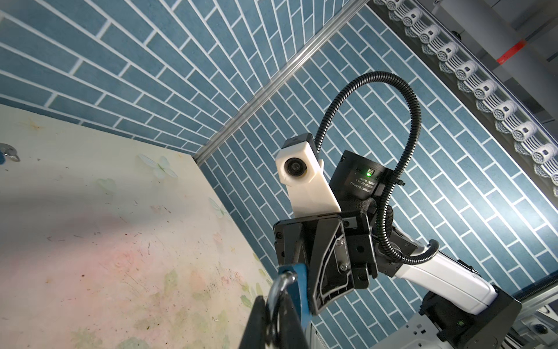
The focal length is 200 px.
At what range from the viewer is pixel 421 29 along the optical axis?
651mm

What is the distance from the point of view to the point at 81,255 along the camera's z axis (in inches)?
11.15

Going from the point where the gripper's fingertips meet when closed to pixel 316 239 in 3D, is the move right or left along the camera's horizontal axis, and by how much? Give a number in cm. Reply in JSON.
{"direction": "right", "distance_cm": 3.9}

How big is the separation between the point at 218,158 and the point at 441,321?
0.802 m

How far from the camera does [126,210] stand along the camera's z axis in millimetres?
390

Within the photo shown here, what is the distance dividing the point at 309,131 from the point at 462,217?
572 mm

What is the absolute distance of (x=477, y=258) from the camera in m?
0.631

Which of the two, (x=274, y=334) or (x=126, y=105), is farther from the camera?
(x=126, y=105)

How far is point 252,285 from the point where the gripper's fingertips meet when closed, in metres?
0.548

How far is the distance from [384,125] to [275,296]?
76.1cm

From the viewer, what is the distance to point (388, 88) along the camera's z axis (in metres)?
0.678

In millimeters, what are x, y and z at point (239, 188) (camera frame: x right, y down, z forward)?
(-136, -9, 819)

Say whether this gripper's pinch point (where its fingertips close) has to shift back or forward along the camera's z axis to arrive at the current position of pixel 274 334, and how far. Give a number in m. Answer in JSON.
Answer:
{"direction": "back", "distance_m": 0.018}

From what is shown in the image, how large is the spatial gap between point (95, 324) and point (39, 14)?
403 millimetres

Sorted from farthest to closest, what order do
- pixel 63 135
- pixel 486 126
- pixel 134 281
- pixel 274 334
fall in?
pixel 486 126 > pixel 63 135 > pixel 134 281 > pixel 274 334

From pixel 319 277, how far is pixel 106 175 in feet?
1.503

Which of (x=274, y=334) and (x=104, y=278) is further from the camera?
(x=104, y=278)

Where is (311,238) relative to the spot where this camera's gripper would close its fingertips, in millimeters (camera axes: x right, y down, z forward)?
(38, -9, 91)

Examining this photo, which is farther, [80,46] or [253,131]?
[253,131]

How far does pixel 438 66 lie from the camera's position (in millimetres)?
639

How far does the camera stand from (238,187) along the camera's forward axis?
820 mm

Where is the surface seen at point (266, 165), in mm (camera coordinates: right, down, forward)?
(-19, -93, 790)

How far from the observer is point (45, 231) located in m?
0.266

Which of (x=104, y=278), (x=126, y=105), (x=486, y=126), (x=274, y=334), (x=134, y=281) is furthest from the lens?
(x=486, y=126)

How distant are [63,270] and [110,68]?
343 millimetres

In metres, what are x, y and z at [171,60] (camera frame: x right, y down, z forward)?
(-0.225, -0.275, 0.442)

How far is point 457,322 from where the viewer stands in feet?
1.113
